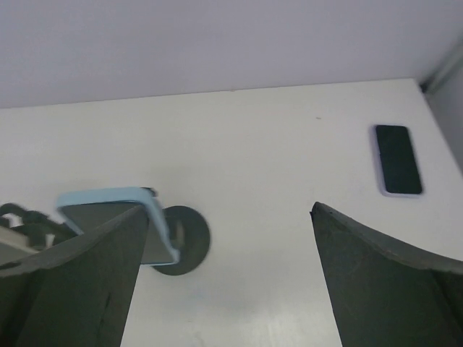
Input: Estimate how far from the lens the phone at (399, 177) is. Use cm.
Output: 50.1 cm
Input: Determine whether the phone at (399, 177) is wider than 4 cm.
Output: yes
